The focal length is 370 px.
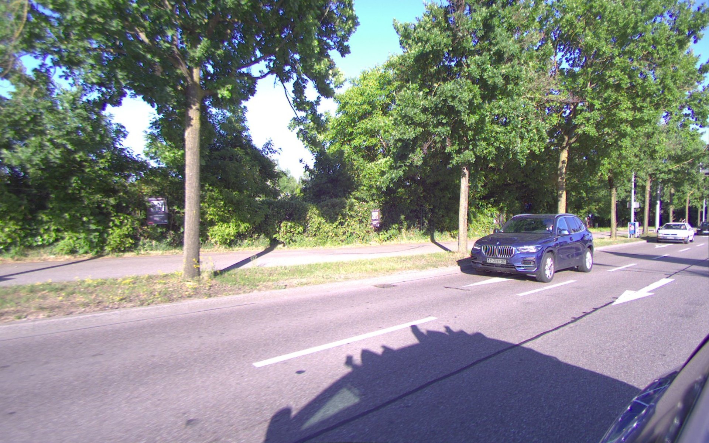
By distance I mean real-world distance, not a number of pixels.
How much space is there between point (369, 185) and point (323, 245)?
5564 mm

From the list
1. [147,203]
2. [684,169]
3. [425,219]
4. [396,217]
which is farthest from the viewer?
[684,169]

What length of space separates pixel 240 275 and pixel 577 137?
68.2 ft

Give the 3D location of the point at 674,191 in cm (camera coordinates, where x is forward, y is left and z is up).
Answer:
(3943, -3497, 268)

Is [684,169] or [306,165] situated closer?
[306,165]

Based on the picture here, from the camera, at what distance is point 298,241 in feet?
49.7

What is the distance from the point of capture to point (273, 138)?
51.0 ft

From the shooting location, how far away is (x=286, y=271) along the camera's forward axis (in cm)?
956

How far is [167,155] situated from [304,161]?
1084 cm

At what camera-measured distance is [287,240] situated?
48.8 ft

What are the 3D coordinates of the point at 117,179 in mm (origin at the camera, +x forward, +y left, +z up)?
(10969, 6939, 1088)

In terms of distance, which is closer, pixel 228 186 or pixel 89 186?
pixel 89 186

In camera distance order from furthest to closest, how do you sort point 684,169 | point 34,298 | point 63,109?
point 684,169 → point 63,109 → point 34,298

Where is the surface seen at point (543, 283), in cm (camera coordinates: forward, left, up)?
(864, -457, -151)

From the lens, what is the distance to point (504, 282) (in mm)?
8834

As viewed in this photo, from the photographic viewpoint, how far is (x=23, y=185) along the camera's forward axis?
428 inches

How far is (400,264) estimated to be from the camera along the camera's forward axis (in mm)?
11369

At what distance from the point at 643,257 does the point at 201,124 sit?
673 inches

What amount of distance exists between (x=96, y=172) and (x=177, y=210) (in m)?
3.06

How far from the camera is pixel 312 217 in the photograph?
15.6 metres

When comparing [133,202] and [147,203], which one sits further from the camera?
[133,202]

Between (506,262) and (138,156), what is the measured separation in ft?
37.0

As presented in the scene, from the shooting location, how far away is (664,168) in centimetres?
3142
